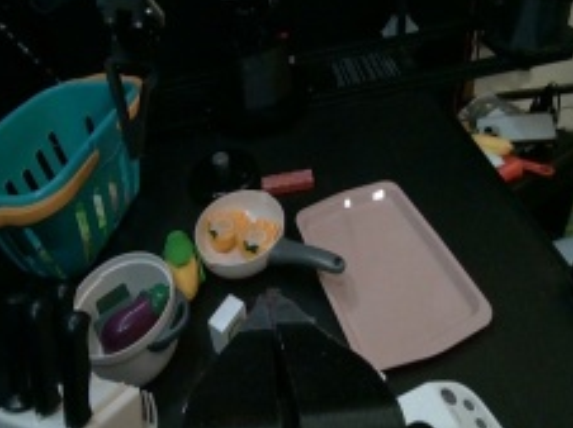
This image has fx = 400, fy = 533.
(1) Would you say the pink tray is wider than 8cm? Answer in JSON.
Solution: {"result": true}
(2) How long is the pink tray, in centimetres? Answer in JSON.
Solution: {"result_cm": 20.1}
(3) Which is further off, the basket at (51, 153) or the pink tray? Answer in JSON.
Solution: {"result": "basket"}
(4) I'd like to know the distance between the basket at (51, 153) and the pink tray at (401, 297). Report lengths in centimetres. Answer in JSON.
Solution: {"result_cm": 51.4}
